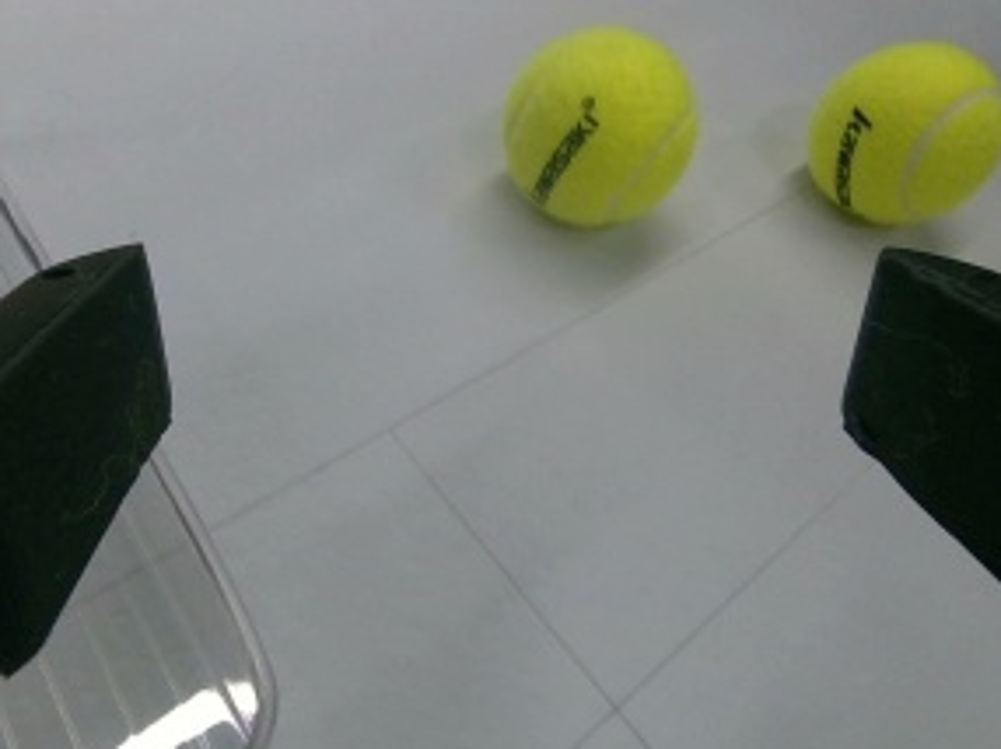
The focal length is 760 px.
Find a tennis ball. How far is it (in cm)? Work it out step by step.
Position in the image: (600, 110)
Edges: (600, 29), (600, 225)
Apparent size = 225 − 29 = 196 px
True size ≈ 6.2 cm
Depth = focal length × true size ÷ apparent size = 760 × 6.2 ÷ 196 = 24.0 cm
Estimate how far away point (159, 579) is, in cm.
17.8
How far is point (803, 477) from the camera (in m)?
0.224
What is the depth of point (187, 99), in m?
0.295
